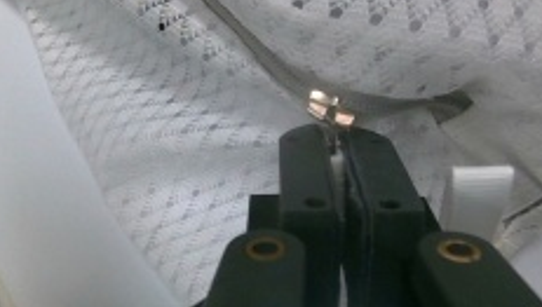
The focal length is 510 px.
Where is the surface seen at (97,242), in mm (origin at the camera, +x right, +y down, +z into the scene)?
(-52, 27, 154)

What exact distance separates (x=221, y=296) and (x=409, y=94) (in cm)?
8.1

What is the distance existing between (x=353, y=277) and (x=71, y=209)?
0.107 meters

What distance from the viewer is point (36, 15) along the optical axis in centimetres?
18.1

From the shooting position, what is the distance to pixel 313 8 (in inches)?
5.22

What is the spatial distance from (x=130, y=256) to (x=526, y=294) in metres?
0.116

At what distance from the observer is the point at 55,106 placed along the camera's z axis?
175 mm

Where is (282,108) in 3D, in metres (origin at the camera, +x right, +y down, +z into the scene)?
(0.003, -0.012, 0.135)

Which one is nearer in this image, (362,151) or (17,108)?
(362,151)

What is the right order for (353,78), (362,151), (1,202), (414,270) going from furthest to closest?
(1,202)
(353,78)
(362,151)
(414,270)

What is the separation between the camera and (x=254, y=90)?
0.137 m

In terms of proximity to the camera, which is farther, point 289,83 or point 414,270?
point 289,83

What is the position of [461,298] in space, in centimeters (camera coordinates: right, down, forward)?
(2.3, 1.7, 6.1)

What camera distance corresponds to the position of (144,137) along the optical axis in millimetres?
142

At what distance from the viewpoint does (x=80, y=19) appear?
0.559 ft

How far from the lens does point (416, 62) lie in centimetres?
12.8

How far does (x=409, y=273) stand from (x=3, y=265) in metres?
0.135

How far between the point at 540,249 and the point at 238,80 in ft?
0.283

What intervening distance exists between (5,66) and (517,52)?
0.171 metres

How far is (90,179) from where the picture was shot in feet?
0.534

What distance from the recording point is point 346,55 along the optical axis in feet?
0.412

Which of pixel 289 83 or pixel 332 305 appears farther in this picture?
pixel 289 83

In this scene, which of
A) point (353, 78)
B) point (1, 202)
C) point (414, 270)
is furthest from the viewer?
point (1, 202)
